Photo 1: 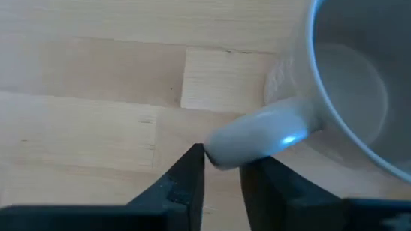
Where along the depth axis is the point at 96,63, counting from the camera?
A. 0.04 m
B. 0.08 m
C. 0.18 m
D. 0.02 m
C. 0.18 m
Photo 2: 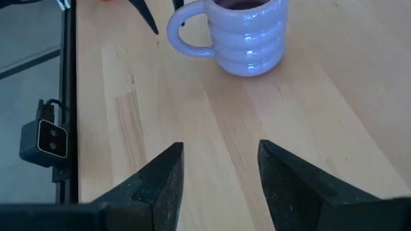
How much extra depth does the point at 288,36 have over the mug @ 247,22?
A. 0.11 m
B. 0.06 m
A. 0.11 m
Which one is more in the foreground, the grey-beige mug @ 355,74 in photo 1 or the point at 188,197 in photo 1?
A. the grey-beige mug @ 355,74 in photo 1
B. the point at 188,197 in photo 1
B. the point at 188,197 in photo 1
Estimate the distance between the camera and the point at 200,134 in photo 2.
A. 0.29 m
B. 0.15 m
A. 0.29 m
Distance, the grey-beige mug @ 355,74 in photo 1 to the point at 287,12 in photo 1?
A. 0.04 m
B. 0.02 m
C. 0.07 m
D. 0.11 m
C. 0.07 m
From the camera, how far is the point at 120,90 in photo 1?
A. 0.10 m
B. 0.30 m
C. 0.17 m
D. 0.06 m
C. 0.17 m
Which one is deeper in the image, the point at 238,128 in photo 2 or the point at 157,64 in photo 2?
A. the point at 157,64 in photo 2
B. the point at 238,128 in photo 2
A. the point at 157,64 in photo 2
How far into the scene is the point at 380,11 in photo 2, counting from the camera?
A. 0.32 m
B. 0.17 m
A. 0.32 m
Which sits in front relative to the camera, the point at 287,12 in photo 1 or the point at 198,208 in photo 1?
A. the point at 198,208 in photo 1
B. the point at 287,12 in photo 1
A. the point at 198,208 in photo 1
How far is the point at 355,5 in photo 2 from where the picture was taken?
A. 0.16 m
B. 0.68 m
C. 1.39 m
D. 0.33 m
D. 0.33 m
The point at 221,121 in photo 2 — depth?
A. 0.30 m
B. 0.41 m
A. 0.30 m
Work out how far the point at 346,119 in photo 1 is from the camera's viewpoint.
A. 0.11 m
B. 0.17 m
B. 0.17 m
